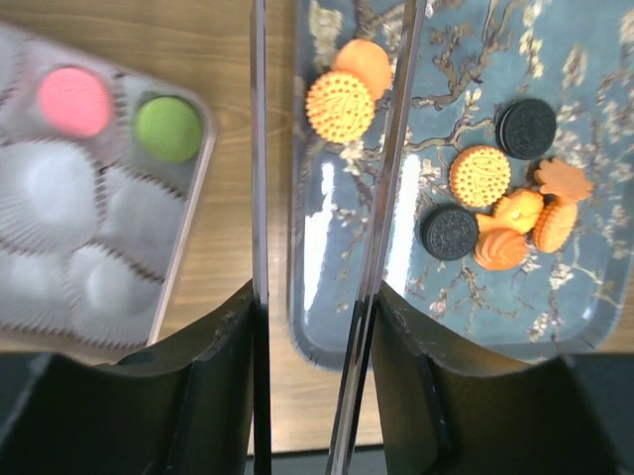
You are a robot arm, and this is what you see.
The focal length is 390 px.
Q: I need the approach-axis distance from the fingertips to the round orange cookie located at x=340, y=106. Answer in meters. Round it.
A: 0.16 meters
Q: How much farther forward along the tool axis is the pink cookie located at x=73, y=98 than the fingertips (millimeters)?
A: 145 millimeters
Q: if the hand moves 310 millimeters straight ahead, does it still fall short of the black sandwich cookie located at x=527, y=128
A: No
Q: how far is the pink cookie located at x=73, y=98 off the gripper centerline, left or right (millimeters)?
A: 156 millimeters left
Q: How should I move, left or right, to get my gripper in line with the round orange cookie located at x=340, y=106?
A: Right
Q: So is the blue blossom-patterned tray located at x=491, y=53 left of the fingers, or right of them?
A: Right
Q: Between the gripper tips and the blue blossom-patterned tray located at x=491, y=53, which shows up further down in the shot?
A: The gripper tips
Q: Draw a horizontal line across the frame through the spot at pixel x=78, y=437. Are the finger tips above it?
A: Yes
